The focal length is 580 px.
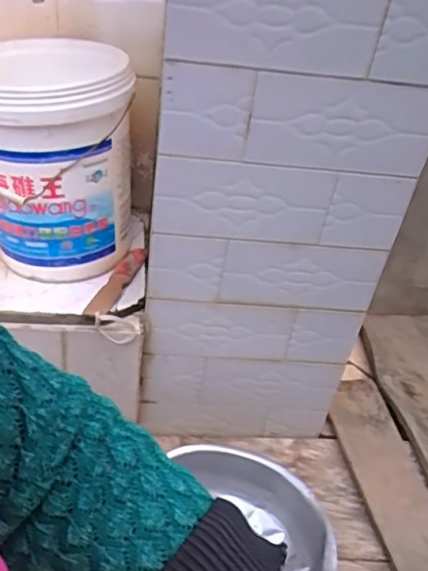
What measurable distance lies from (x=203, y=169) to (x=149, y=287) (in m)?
0.245

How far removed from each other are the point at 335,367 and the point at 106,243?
513 mm

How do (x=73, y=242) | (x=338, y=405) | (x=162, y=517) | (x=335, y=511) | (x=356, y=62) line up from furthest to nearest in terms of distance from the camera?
(x=338, y=405) → (x=335, y=511) → (x=73, y=242) → (x=356, y=62) → (x=162, y=517)

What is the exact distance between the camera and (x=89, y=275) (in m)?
1.095

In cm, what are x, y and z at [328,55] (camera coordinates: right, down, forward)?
(15.2, -30.4, 78.0)

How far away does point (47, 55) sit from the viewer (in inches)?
43.60

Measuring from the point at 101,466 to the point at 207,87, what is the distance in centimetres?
61.4

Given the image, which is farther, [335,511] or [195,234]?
[335,511]

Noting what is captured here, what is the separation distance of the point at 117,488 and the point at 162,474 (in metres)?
0.029

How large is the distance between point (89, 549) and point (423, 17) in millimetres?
742

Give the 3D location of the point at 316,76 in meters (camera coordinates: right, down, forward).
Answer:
(0.140, -0.285, 0.803)

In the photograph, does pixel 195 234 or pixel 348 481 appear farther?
pixel 348 481

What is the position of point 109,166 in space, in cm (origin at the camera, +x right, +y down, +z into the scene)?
(-18.1, -20.5, 100.3)

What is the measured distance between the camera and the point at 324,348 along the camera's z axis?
3.709ft

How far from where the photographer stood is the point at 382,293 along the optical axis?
5.119ft

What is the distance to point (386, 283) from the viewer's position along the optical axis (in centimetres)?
153.0

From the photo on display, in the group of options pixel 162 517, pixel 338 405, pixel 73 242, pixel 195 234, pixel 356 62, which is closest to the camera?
pixel 162 517

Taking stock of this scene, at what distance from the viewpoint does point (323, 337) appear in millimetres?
1115

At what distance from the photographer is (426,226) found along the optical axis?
1.541 metres

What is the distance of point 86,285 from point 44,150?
270 millimetres

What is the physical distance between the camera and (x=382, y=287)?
154.5cm

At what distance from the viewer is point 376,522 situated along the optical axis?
1.135m

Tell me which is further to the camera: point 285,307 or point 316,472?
point 316,472
